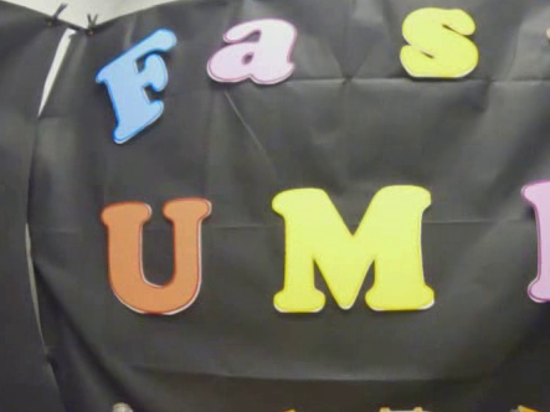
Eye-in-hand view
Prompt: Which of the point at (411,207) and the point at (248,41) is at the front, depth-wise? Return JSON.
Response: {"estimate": "point at (411,207)"}

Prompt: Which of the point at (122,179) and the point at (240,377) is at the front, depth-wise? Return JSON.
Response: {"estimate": "point at (240,377)"}

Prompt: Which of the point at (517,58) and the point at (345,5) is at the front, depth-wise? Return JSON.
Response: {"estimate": "point at (517,58)"}

